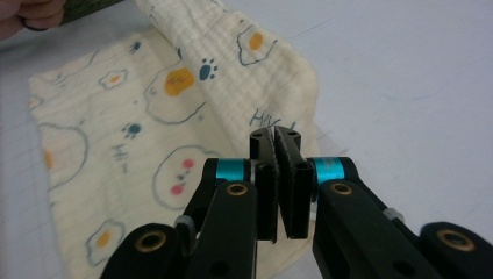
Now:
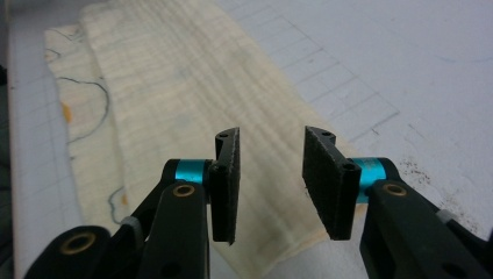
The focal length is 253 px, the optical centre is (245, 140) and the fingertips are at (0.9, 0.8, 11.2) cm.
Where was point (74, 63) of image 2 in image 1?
[56, 109]
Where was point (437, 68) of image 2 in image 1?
[382, 106]
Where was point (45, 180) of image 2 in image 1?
[27, 227]
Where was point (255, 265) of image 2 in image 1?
out of view
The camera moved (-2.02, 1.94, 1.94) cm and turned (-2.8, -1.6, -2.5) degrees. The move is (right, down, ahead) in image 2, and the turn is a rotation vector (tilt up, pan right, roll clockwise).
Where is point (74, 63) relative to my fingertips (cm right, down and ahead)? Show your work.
Match in image 1: (56, 109)
Lens distortion: small
Without the rotation = (56, 109) rotated by (2.8, 1.6, 2.5) degrees = (67, 89)
Parallax in y = 89 - 63 = 26 px
Pixels from centre = 89 - 140 = -51 px
Depth = (focal length × move down - pixels from centre × move ahead) / parallax = (253 × 1.94 - (-51) × 1.94) / 26 = (490.82 - (-98.94)) / 26 = 589.76 / 26 = 22.7 cm
Right of the camera ≈ -15.5 cm
Down from the camera ≈ -7.0 cm
Offset = (right, down, depth) - fingertips = (-15.5, -7.0, 22.7) - (0.9, 0.8, 11.2) = (-16.4, -7.8, 11.5) cm
Would the fingertips close on that exact spot? no
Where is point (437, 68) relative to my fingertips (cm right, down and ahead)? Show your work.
Match in image 1: (382, 106)
Lens distortion: small
Without the rotation = (382, 106) rotated by (2.8, 1.6, 2.5) degrees = (394, 99)
Parallax in x = 394 - 437 = -43 px
Pixels from centre = 394 - 245 = 149 px
Depth = (focal length × move right - pixels from centre × move ahead) / parallax = (253 × (-2.02) - 149 × 1.94) / (-43) = (-511.06 - 289.06) / (-43) = -800.12 / (-43) = 18.6 cm
Right of the camera ≈ 14.3 cm
Down from the camera ≈ -5.4 cm
Offset = (right, down, depth) - fingertips = (14.3, -5.4, 18.6) - (0.9, 0.8, 11.2) = (13.4, -6.2, 7.4) cm
Would the fingertips close on that exact spot? no
